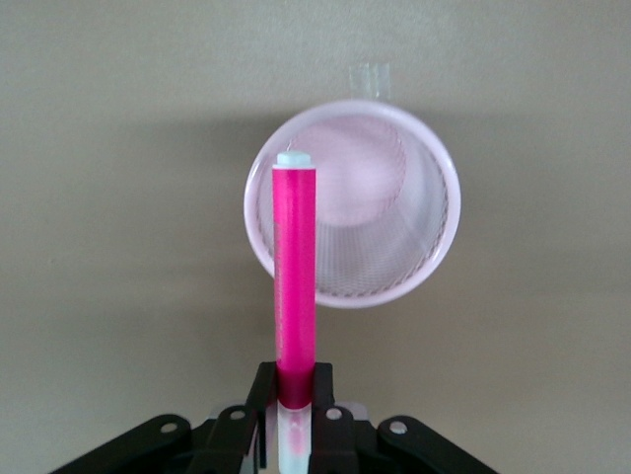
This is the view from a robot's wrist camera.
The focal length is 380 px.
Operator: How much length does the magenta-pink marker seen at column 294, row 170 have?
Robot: It comes to about 9.6 cm.
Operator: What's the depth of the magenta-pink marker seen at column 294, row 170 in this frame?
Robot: 12.5 cm.
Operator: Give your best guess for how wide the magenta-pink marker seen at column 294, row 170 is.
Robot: 1.4 cm or so.
